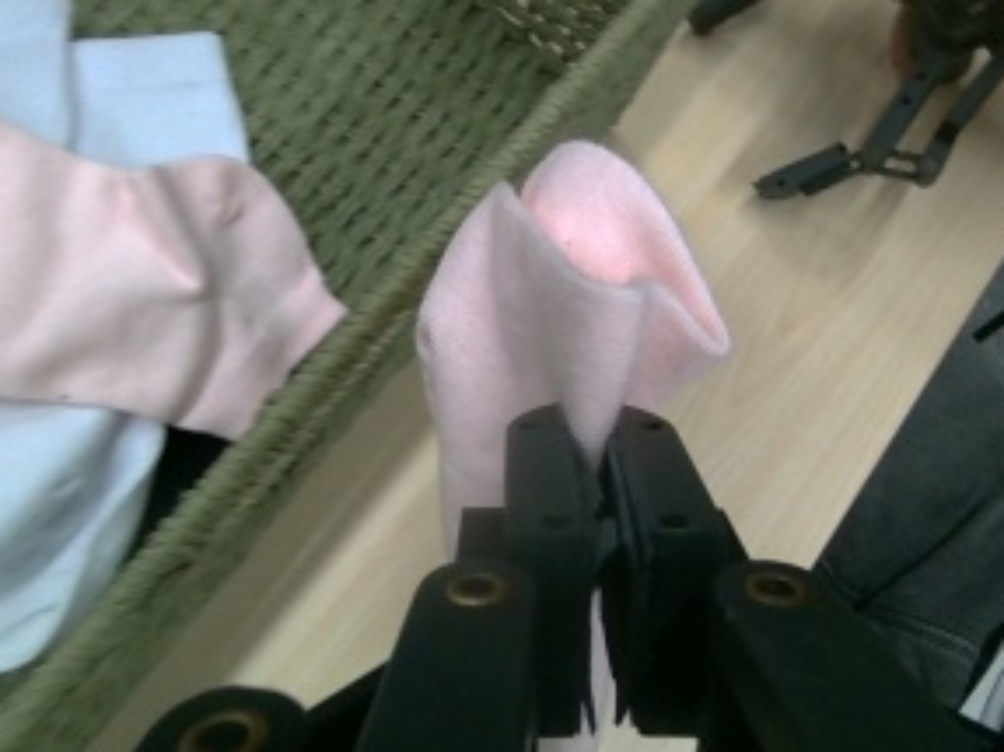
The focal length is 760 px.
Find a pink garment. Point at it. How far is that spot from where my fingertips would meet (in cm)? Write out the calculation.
Where the fingertips would meet: at (576, 470), depth ≈ 11.4 cm
Pink garment: at (54, 278), depth ≈ 22.2 cm
Forward = object depth − fingertip depth = 22.2 − 11.4 = 10.8 cm
Right of the fingertips ≈ -14.4 cm
Down from the fingertips ≈ -4.9 cm
Total distance = √(forward² + right² + down²) = √(10.8² + (-14.4)² + (-4.9)²) = 18.7 cm
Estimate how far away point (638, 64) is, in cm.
24.4
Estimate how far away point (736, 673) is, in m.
0.066
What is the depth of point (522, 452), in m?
0.097
